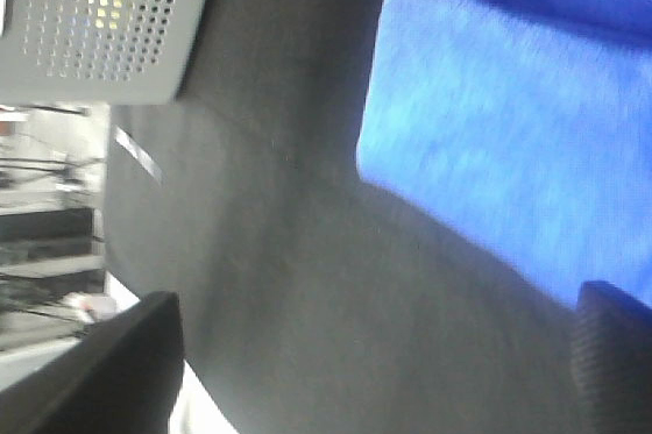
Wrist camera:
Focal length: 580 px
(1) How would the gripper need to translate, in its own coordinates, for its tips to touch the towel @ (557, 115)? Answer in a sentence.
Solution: I'd say 2.8 inches right, 0.7 inches up and 4.2 inches forward.
